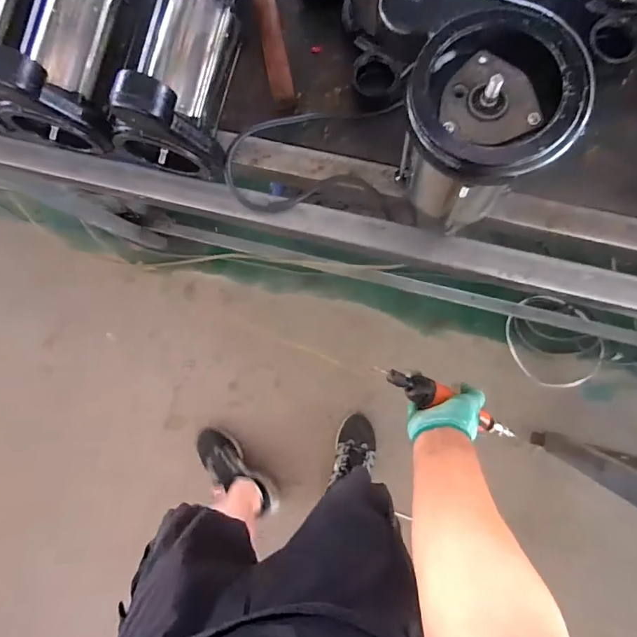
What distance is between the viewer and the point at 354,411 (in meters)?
1.257

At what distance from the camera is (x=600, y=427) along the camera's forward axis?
1269 mm

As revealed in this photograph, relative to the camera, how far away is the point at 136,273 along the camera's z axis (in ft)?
4.511

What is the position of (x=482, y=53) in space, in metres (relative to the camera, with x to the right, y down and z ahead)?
(0.117, -0.189, 0.310)

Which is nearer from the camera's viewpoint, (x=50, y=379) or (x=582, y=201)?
(x=582, y=201)

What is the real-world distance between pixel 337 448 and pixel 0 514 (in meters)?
1.116

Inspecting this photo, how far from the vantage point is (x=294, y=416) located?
1304 mm

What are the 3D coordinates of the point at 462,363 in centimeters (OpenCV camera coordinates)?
(40.2, 12.3, 127.7)

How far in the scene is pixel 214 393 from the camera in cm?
132.7

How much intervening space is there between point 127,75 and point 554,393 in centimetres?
127.7

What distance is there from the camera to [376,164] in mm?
524

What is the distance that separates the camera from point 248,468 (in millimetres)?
1285

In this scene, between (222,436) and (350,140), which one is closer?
(350,140)

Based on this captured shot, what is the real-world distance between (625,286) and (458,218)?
0.709 feet

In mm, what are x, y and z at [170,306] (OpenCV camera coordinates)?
(-441, -40, 1348)

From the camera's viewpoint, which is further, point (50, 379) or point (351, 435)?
point (50, 379)

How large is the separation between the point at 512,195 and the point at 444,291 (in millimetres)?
620

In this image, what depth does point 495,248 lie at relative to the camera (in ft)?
1.674

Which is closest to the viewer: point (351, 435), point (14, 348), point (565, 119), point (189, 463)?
point (565, 119)

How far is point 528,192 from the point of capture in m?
0.525

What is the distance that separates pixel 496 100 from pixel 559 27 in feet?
0.182

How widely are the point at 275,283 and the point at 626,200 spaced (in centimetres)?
89.5

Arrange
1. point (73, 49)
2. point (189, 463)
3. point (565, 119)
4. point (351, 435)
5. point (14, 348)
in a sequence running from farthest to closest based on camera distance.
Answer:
1. point (14, 348)
2. point (189, 463)
3. point (351, 435)
4. point (73, 49)
5. point (565, 119)
